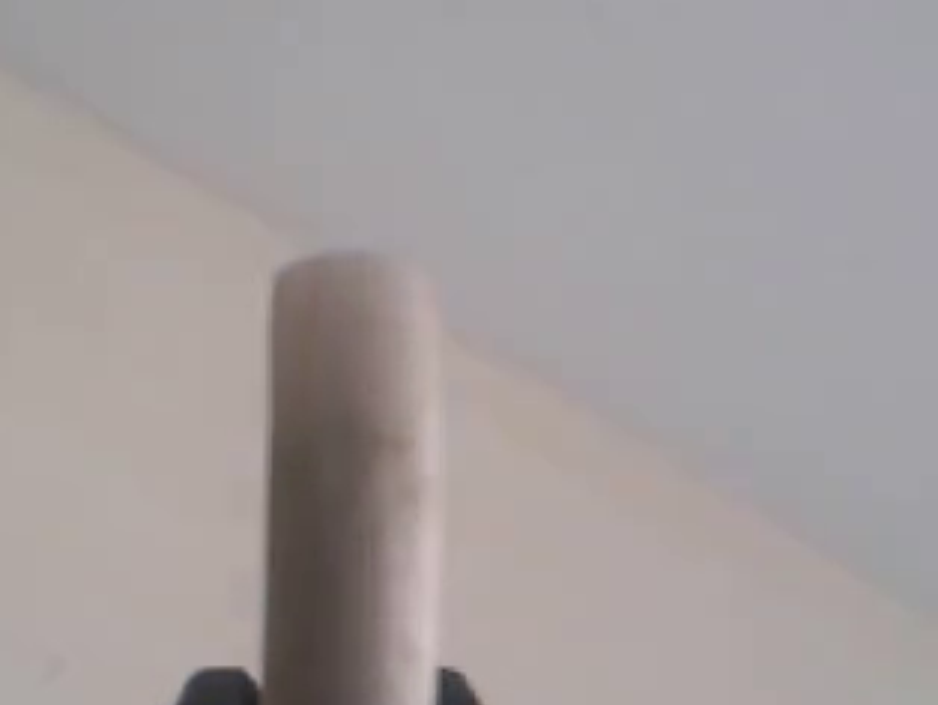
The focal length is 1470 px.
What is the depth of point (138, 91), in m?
0.545
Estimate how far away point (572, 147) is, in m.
0.542
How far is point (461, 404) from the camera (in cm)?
62.3
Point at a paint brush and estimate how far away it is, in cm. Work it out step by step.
Pixel: (351, 488)
Opposite edges: (259, 697), (436, 702)
Size in the image = √((436 - 259)² + (702 - 697)²) = 177 px
Real size ≈ 1.1 cm
Depth = focal length × real size / size in the image = 1470 × 1.1 / 177 = 9.1 cm
